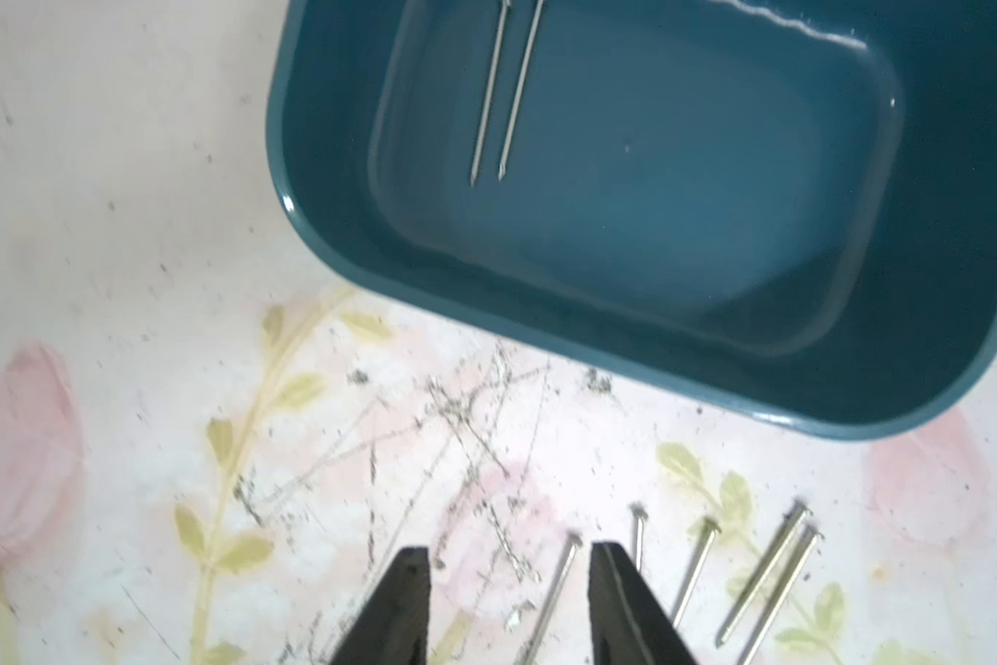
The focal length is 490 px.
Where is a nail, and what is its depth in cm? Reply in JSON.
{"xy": [797, 514], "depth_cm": 22.2}
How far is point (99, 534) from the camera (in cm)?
23.5
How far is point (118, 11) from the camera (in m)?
0.22
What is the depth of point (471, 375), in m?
0.23
